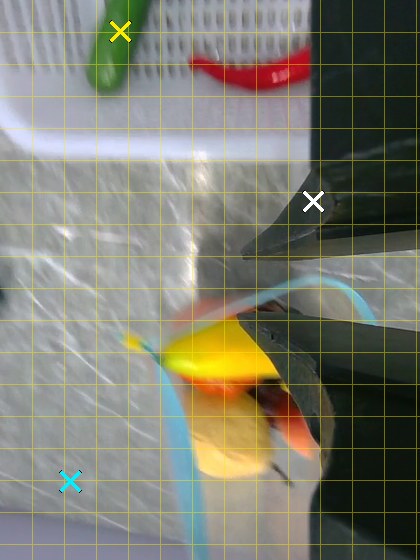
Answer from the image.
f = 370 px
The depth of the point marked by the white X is 77 millimetres.
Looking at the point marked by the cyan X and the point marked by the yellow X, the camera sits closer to the point marked by the yellow X.
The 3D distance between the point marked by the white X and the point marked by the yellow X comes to 253 millimetres.
